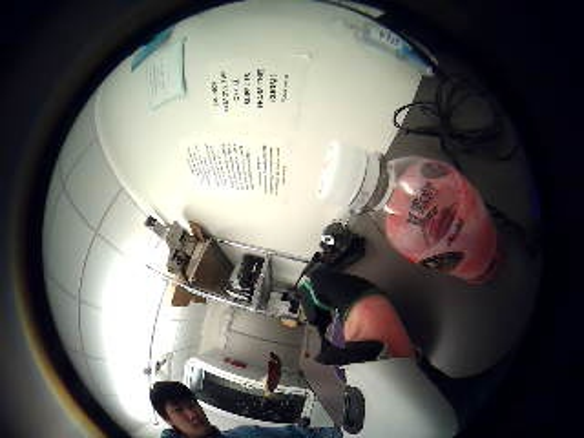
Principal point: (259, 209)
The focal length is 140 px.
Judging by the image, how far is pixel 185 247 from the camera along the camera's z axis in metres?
0.903

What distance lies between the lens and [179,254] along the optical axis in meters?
0.873

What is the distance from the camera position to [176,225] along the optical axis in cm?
83.5

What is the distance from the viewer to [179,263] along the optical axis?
872 mm

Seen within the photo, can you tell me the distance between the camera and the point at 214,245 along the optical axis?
3.031 ft
